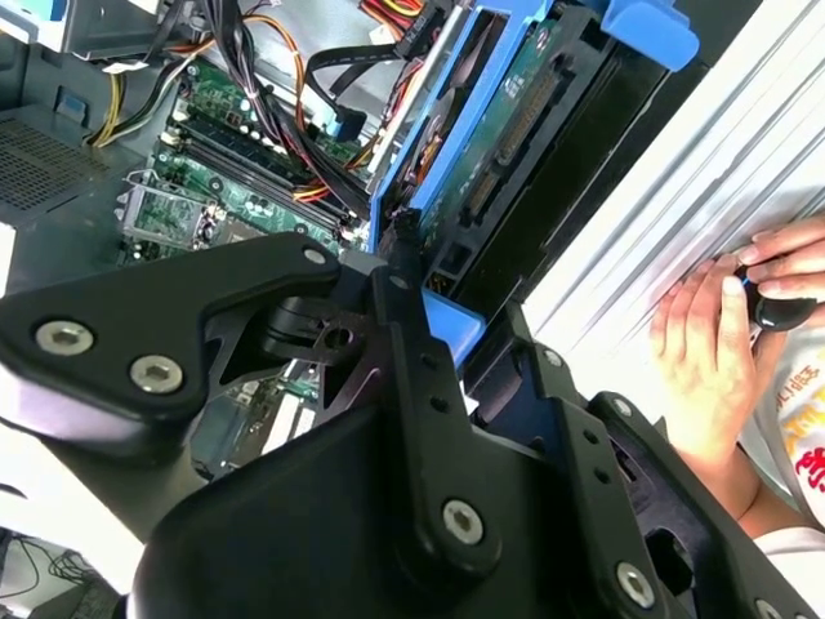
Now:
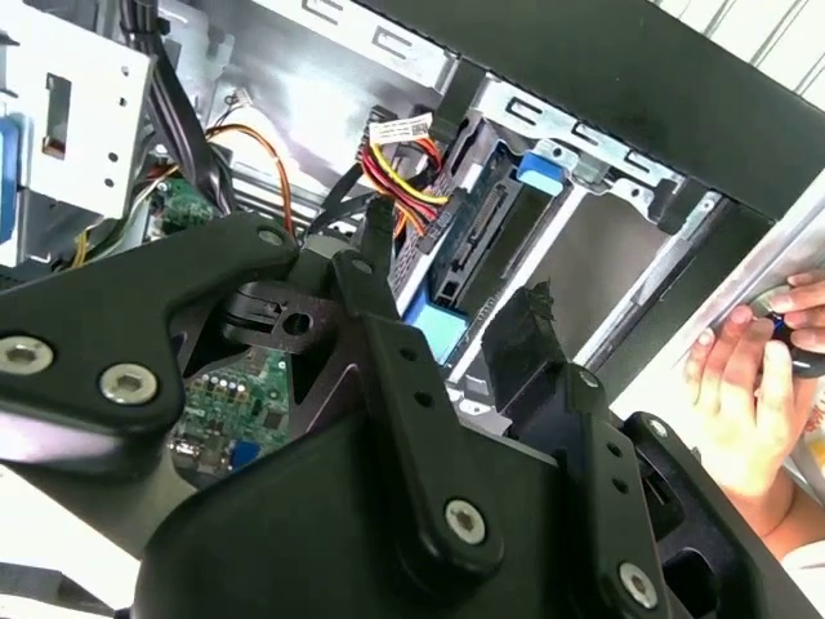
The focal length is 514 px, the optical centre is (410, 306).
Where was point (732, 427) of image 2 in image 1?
[693, 376]
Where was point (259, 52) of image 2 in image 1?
out of view
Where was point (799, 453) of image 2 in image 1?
[766, 441]
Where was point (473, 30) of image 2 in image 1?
out of view
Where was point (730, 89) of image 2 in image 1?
out of view
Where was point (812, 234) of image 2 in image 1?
[780, 195]
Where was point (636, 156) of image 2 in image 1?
out of view
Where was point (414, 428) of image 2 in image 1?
on the gripper
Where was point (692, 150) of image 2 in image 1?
out of view
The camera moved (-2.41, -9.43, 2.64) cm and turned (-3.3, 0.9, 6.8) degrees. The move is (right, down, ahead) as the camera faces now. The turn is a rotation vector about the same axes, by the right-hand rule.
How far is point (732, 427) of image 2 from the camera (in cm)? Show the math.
Same point in image 1: (693, 376)
Lens distortion: small
Without the rotation = (693, 376) rotated by (3.3, -0.9, -6.8) degrees = (686, 313)
Disparity in y = 313 − 427 = -114 px
Pixels from centre = 313 − 306 = 7 px
Depth = (focal length × move down − pixels from centre × move ahead) / disparity = (514 × (-9.43) − 7 × 2.64) / (-114) = (-4847.02 − 18.48) / (-114) = -4865.5 / (-114) = 42.7 cm
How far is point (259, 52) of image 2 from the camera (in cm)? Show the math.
Same point in image 1: out of view, so can't triangulate
Estimated depth ≈ 30.1 cm
